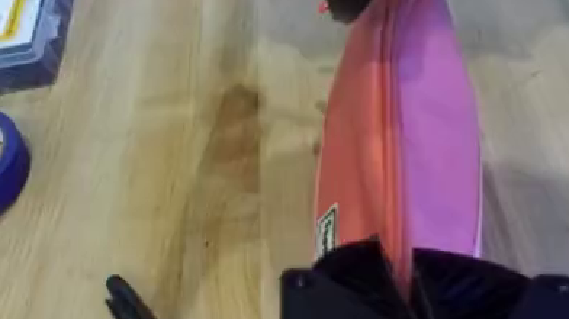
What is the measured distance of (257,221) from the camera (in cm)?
31.3

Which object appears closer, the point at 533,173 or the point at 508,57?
the point at 533,173

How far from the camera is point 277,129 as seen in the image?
1.165ft

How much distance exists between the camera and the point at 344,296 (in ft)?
0.426

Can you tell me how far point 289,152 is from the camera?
342 mm

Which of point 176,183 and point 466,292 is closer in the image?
point 466,292

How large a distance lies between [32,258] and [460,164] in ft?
0.835

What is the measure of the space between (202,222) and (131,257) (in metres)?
0.047

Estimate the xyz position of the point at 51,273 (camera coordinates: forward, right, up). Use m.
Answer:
(0.311, -0.140, -0.069)

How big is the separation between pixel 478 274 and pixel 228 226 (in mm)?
190

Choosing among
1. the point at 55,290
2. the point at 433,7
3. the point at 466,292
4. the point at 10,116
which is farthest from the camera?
the point at 10,116

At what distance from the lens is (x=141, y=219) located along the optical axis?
0.326 m

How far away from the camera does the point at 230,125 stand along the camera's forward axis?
0.364 metres

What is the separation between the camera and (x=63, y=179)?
355mm

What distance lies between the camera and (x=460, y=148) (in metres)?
0.256

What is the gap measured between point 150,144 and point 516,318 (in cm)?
28.9

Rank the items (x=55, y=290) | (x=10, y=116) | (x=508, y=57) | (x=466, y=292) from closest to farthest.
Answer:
(x=466, y=292), (x=55, y=290), (x=508, y=57), (x=10, y=116)

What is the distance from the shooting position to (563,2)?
39.0 centimetres

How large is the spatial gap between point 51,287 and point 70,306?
1.9 cm

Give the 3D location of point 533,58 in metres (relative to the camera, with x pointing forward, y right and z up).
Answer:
(0.361, 0.165, 0.066)

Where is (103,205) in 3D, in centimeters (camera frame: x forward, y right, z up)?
(33.7, -11.6, -3.0)

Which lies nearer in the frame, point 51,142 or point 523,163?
point 523,163

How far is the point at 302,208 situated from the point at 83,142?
0.169 meters
